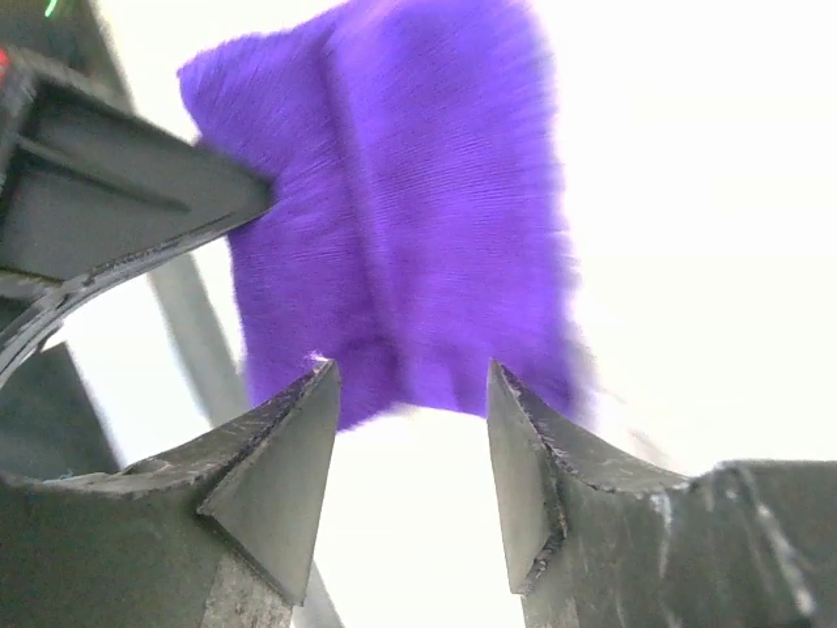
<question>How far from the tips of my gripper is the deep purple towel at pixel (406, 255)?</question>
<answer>5.2 cm</answer>
